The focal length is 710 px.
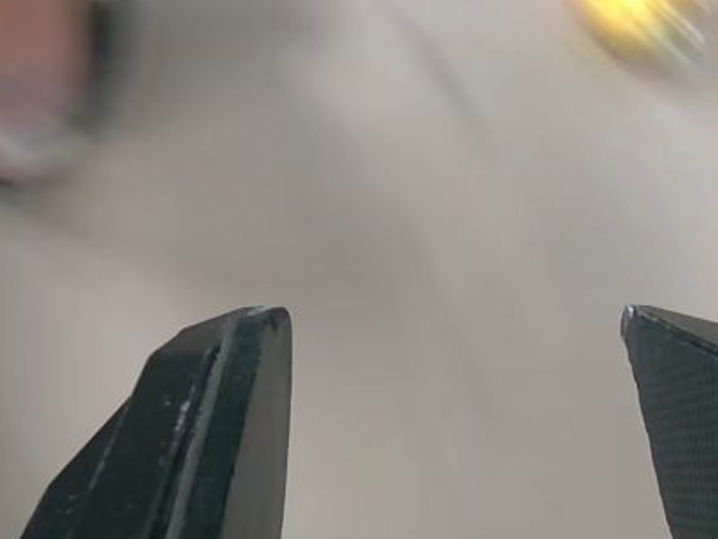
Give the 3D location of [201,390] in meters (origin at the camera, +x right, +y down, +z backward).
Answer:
(-0.016, 0.012, -0.071)

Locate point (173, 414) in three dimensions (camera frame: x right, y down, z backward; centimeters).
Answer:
(-1.8, 1.4, -6.8)

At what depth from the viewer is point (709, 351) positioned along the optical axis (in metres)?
0.077

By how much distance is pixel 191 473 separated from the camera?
6.2cm

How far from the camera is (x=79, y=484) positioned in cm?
6.3

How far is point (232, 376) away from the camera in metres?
0.073

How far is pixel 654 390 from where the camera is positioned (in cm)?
9.5

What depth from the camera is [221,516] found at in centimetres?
6.0

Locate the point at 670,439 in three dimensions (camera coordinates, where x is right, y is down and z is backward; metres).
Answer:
(0.040, 0.022, -0.089)

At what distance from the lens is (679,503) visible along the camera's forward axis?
86 millimetres

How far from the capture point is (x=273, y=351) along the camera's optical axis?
0.088m

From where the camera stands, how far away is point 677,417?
86mm
